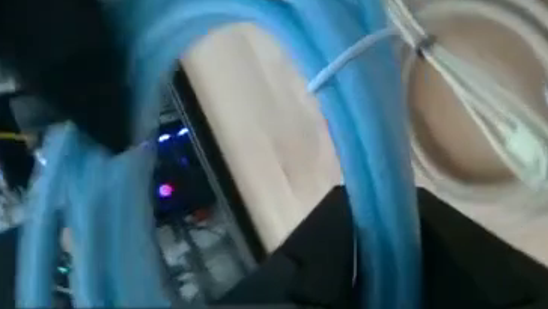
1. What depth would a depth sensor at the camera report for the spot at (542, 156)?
about 21.0 centimetres
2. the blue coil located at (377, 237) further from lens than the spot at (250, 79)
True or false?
false
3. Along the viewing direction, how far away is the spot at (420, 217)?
about 8.8 centimetres
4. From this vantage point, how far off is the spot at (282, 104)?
about 42.2 centimetres
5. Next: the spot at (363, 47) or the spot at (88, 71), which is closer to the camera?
the spot at (363, 47)
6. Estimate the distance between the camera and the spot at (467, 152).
about 27.1 centimetres
